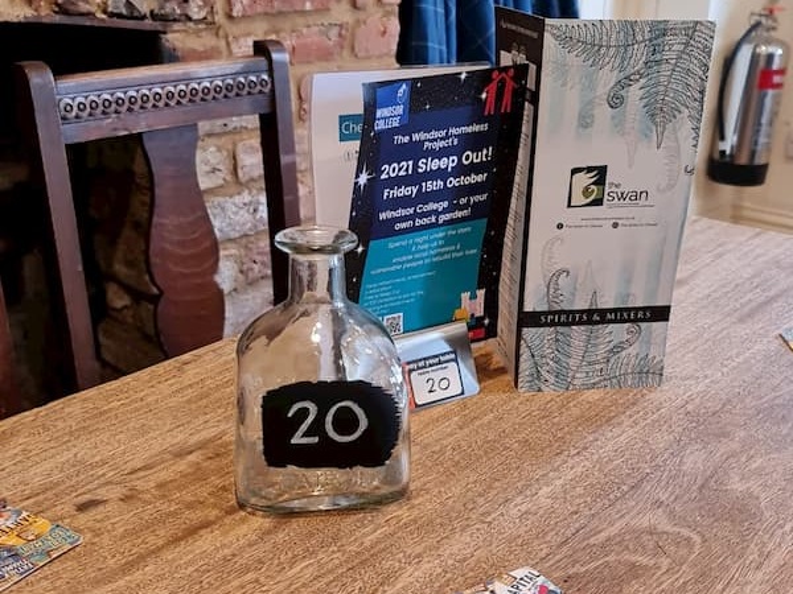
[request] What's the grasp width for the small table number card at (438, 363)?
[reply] about 5.4 centimetres
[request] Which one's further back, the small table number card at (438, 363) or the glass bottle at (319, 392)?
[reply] the small table number card
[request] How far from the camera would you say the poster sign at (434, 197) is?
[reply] about 99.8 centimetres
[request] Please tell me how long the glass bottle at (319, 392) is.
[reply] about 17.9 centimetres
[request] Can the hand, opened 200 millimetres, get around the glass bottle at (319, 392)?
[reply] yes
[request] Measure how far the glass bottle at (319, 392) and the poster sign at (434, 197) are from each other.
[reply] about 18.4 centimetres
